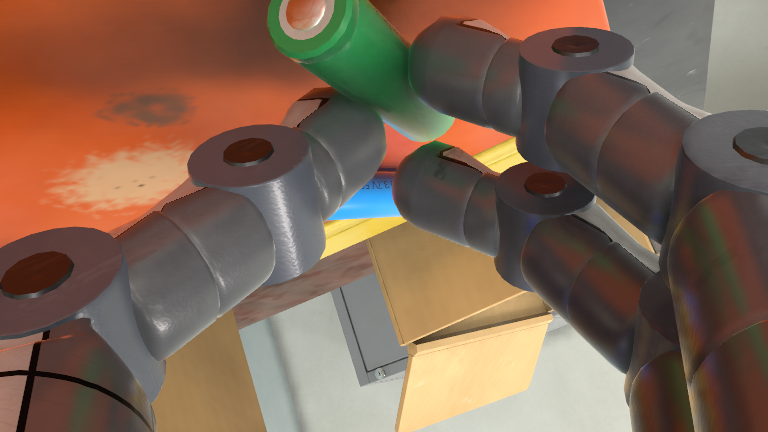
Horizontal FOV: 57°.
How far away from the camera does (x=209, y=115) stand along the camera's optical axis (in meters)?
0.150

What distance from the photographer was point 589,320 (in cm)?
9.8

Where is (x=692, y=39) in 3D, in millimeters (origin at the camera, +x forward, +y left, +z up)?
(319, -139, 80)

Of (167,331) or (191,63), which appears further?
(191,63)

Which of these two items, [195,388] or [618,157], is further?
[195,388]

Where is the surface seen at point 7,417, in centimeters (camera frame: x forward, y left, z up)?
(6.6, 3.5, -1.9)

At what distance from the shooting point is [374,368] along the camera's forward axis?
1385 mm

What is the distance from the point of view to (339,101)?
0.387ft

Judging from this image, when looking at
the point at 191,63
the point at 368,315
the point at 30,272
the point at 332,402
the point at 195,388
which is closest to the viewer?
the point at 30,272

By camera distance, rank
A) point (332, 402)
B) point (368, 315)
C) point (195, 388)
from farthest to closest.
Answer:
point (332, 402) > point (368, 315) > point (195, 388)

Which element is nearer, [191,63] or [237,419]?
[191,63]

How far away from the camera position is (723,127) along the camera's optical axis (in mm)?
78

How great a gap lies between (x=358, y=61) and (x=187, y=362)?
0.264m

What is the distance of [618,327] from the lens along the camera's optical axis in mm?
94

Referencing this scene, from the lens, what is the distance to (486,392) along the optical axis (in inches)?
14.94

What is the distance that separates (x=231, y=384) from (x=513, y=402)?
1474 mm

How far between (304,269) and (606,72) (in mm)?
53

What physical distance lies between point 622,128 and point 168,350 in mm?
64

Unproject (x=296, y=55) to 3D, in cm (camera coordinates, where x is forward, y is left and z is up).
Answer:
(10.0, 1.2, 2.3)

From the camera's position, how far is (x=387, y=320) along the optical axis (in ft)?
4.550

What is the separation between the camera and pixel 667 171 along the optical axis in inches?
3.13

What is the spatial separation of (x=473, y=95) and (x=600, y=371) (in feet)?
5.493

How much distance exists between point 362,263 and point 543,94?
0.447 m
